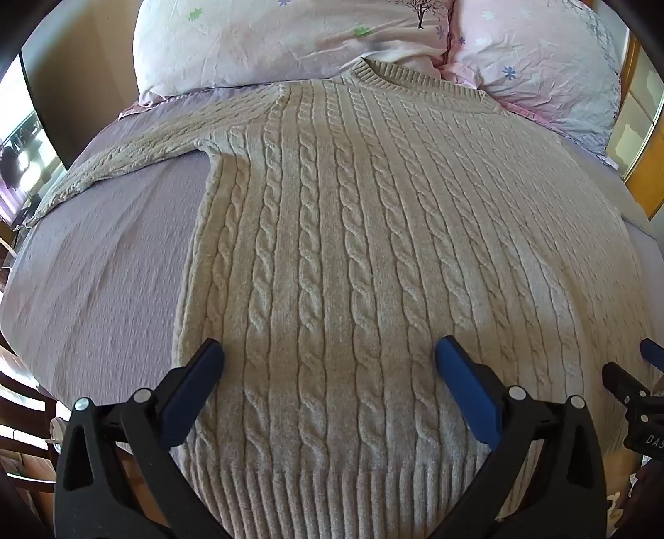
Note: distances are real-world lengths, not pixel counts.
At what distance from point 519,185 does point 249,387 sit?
0.245 m

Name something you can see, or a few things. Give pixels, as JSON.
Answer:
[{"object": "bed", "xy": [103, 270]}, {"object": "pillows", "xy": [290, 37]}]

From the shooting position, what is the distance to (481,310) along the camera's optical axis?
0.112 m

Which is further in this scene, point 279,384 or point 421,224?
point 421,224

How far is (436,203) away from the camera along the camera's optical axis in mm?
147

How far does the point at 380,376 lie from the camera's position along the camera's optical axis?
0.101m

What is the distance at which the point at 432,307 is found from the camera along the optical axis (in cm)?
11.4

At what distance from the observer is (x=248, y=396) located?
0.320 ft

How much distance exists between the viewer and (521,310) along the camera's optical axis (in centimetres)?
11.1

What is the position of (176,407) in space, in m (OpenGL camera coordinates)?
(-0.049, -0.040, -0.063)

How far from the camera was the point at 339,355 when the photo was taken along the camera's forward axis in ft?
0.349

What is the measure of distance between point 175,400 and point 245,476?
0.049 m

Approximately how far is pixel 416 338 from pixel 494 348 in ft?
0.140

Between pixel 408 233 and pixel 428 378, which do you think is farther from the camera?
pixel 408 233

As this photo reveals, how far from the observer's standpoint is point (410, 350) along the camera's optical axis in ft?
0.348

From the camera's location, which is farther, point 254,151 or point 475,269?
point 254,151

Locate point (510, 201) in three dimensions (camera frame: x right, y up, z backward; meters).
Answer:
(0.139, 0.061, -0.152)

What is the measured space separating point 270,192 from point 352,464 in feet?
0.510
